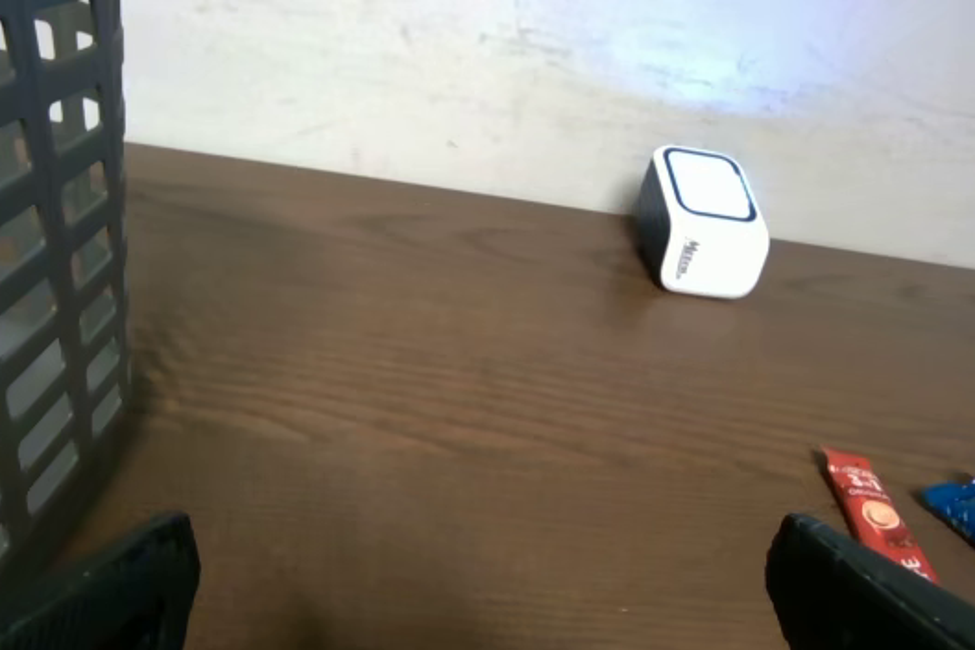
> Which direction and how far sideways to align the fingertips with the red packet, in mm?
208 mm right
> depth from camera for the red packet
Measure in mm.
approximately 312 mm
